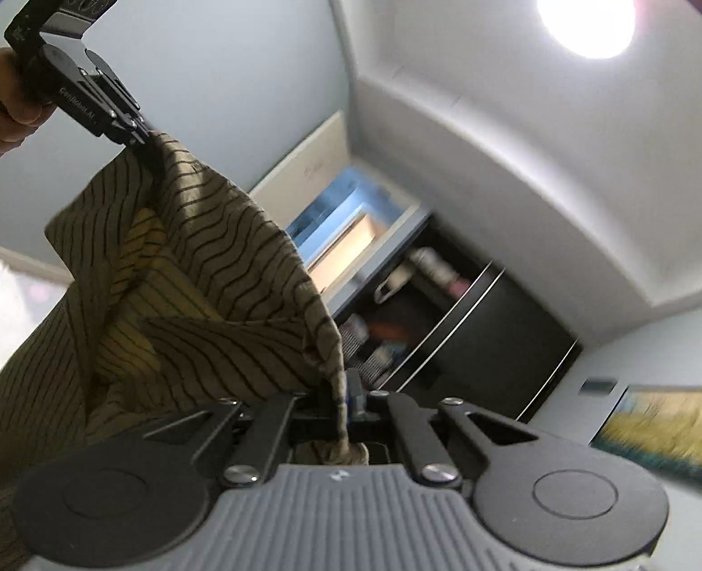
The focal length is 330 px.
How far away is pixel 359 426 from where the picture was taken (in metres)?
0.086

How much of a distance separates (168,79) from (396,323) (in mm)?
2512

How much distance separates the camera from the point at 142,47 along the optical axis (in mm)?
1054

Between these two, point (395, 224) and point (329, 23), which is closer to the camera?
point (329, 23)

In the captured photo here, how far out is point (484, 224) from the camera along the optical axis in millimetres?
2431

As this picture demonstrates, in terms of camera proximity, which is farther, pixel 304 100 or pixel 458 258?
pixel 458 258

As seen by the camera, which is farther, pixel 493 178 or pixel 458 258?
pixel 458 258

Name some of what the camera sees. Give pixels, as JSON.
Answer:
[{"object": "striped garment", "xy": [190, 263]}]

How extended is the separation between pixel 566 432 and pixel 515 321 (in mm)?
1060

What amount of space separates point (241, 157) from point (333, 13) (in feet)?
3.861

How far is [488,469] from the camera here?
0.055 metres

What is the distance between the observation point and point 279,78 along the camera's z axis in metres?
1.797

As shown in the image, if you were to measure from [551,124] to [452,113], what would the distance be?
2.162ft

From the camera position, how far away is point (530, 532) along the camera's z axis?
3.8cm

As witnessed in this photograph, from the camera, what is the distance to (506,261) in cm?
252.9

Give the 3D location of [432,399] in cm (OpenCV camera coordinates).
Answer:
(62.9, 86.9, 243.1)

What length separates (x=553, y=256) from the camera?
79.09 inches

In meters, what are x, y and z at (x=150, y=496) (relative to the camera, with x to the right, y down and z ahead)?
(-0.036, 0.038, 0.043)
